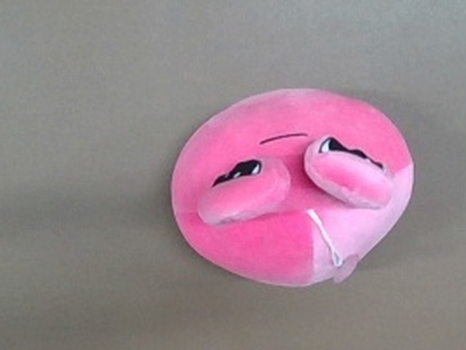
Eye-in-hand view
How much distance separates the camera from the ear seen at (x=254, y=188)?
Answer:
I'd say 41.4 cm.
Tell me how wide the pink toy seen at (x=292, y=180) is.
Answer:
I'd estimate 18.6 cm.
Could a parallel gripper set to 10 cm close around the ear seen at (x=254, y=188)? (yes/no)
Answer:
yes
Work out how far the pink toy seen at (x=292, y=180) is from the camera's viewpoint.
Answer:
I'd estimate 45.1 cm.
